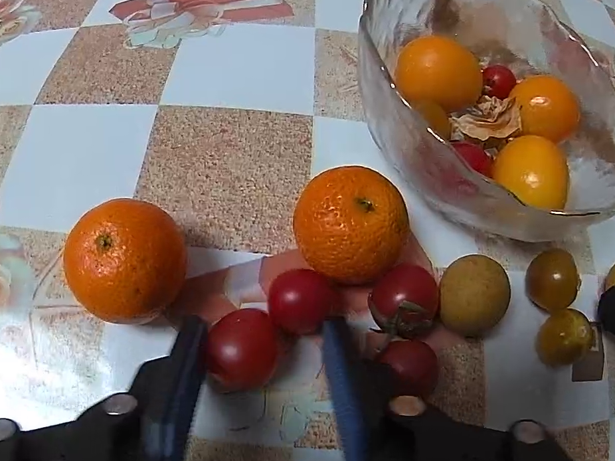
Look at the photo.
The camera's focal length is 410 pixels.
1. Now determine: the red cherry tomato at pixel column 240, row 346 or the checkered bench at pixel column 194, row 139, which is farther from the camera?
the checkered bench
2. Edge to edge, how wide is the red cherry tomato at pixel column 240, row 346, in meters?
about 0.025 meters
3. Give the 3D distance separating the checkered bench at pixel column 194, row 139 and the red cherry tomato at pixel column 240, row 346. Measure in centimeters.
about 8.8 centimeters
